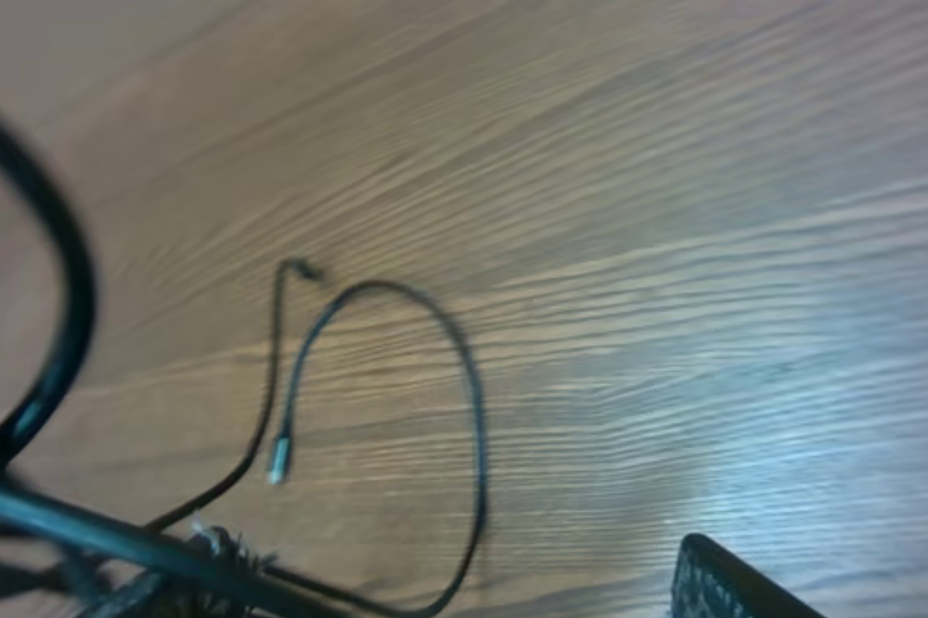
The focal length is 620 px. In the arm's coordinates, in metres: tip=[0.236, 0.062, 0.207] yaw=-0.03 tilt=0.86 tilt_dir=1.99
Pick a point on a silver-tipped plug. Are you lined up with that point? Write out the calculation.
Silver-tipped plug: at (278, 460)
Where the gripper would land if lowered straight down: (683, 551)
Gap right in the image ≈ -0.255 m
Gap up in the image ≈ 0.055 m
Image right, in the arm's axes = (cos(yaw), sin(yaw)) = (cos(-0.03), sin(-0.03)) = (1.000, -0.030)
Image up, in the arm's axes = (-sin(yaw), cos(yaw)) = (0.030, 1.000)
Move = gap right * image right + gap up * image up = -0.255 * (1.000, -0.030) + 0.055 * (0.030, 1.000) = (-0.253, 0.063) m
Target = tip + move = (0.236, 0.062) + (-0.253, 0.063) = (-0.017, 0.125) m
Distance to move = sqrt((-0.253)^2 + 0.063^2) = 0.261 m
Lined up (within 0.02 m)? 0.261 >= 0.02, so no
